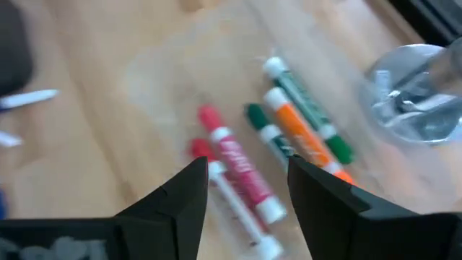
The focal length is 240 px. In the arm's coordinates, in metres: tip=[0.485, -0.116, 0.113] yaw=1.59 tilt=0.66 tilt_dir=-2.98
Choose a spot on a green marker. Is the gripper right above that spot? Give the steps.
Green marker: at (275, 68)
Going straight down, the gripper lands at: (255, 182)
Error right in the image ~ 0.024 m
Error up in the image ~ 0.115 m
Image right, in the arm's axes = (cos(yaw), sin(yaw)) = (cos(1.59), sin(1.59)) = (-0.019, 1.000)
Image up, in the arm's axes = (-sin(yaw), cos(yaw)) = (-1.000, -0.019)
Move = error right * image right + error up * image up = 0.024 * (-0.019, 1.000) + 0.115 * (-1.000, -0.019) = (-0.115, 0.022) m
Goal = tip + move = (0.485, -0.116) + (-0.115, 0.022) = (0.370, -0.094) m
Length of the move = sqrt((-0.115)**2 + 0.022**2) = 0.117 m
Lined up (within 0.02 m)? 0.117 >= 0.02, so no
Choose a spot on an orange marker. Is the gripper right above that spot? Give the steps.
Orange marker: at (296, 126)
Going straight down, the gripper lands at: (255, 182)
Error right in the image ~ 0.038 m
Error up in the image ~ 0.048 m
Image right, in the arm's axes = (cos(yaw), sin(yaw)) = (cos(1.59), sin(1.59)) = (-0.019, 1.000)
Image up, in the arm's axes = (-sin(yaw), cos(yaw)) = (-1.000, -0.019)
Move = error right * image right + error up * image up = 0.038 * (-0.019, 1.000) + 0.048 * (-1.000, -0.019) = (-0.049, 0.037) m
Goal = tip + move = (0.485, -0.116) + (-0.049, 0.037) = (0.436, -0.079) m
Length of the move = sqrt((-0.049)**2 + 0.037**2) = 0.061 m
Lined up (within 0.02 m)? 0.061 >= 0.02, so no
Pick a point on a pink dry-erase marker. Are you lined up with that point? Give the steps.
Pink dry-erase marker: at (270, 209)
Going straight down, the gripper lands at: (255, 182)
Error right in the image ~ 0.012 m
Error up in the image ~ -0.022 m
Image right, in the arm's axes = (cos(yaw), sin(yaw)) = (cos(1.59), sin(1.59)) = (-0.019, 1.000)
Image up, in the arm's axes = (-sin(yaw), cos(yaw)) = (-1.000, -0.019)
Move = error right * image right + error up * image up = 0.012 * (-0.019, 1.000) + (-0.022) * (-1.000, -0.019) = (0.022, 0.012) m
Goal = tip + move = (0.485, -0.116) + (0.022, 0.012) = (0.507, -0.104) m
Length of the move = sqrt(0.022**2 + 0.012**2) = 0.025 m
Lined up (within 0.02 m)? 0.025 >= 0.02, so no
